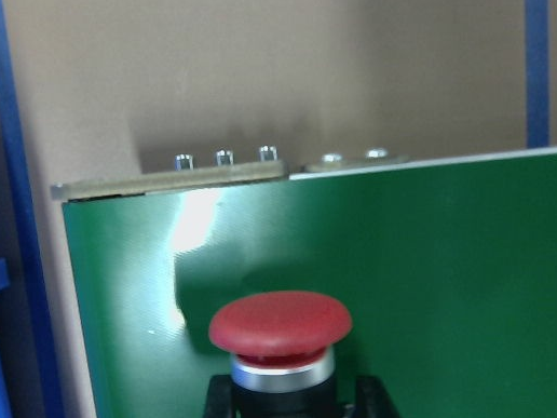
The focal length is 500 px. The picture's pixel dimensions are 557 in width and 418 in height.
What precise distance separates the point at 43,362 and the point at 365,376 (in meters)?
0.173

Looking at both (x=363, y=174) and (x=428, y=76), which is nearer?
(x=363, y=174)

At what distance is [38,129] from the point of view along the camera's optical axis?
0.233m

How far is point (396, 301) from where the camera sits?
0.169 metres

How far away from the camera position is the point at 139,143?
233mm

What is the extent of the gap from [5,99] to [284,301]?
17.0 centimetres

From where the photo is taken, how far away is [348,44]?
22.6 cm

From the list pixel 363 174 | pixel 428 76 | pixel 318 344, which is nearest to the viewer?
pixel 318 344

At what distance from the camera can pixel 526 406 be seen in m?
0.172

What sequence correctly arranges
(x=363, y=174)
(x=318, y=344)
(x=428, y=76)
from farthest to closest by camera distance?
1. (x=428, y=76)
2. (x=363, y=174)
3. (x=318, y=344)

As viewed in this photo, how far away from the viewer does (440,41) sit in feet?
0.740

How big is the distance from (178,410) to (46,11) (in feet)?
0.601

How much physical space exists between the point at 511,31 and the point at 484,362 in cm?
14.4

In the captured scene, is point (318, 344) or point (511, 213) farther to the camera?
point (511, 213)

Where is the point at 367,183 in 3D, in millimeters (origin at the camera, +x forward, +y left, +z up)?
(164, -29, 8)

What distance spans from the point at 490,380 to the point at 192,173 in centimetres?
12.3

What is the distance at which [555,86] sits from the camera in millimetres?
227

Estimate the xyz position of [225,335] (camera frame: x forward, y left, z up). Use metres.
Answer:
(0.143, 0.015, -0.036)

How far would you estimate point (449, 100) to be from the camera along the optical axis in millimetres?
228

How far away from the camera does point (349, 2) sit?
0.224m

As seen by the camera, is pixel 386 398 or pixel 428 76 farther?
pixel 428 76

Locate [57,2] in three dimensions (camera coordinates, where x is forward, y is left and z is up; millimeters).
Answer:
(226, 100, 93)

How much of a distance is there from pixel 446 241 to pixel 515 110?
9.7cm
